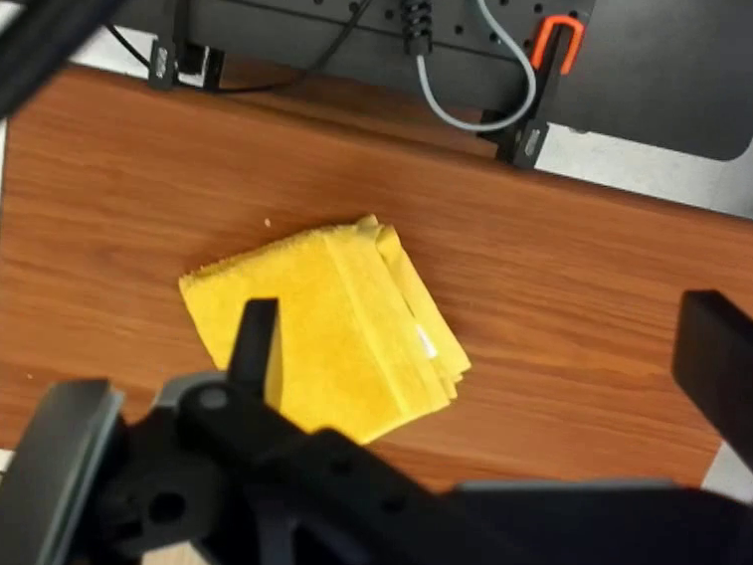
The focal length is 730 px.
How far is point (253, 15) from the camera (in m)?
0.52
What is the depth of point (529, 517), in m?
0.09
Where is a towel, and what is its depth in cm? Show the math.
Position in the image: (334, 326)
Edge pixels: (283, 238), (375, 439)
Apparent span = √((375 − 283)² + (439 − 238)²) = 221 px
Actual span ≈ 17.1 cm
Depth = focal length × actual span / apparent span = 730 × 17.1 / 221 = 56.5 cm
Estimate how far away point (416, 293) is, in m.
0.51
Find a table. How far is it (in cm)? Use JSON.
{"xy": [563, 278], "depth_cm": 55.2}
